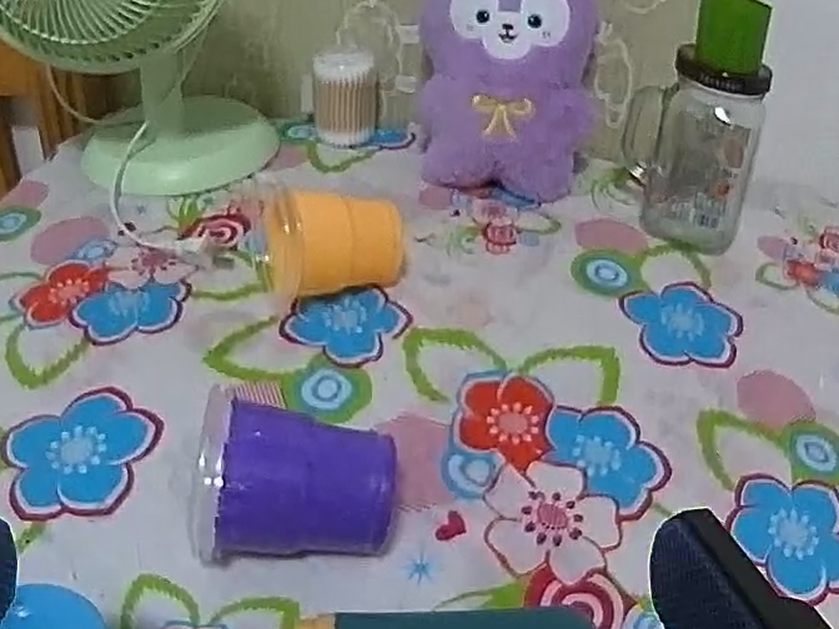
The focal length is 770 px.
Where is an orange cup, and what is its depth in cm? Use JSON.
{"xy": [326, 245], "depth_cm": 44.8}
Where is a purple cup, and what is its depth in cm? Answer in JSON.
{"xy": [285, 481], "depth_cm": 29.8}
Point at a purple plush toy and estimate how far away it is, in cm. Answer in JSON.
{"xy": [507, 14], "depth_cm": 54.3}
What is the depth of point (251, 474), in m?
0.294
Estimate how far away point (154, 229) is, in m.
0.564
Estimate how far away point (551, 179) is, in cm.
57.8
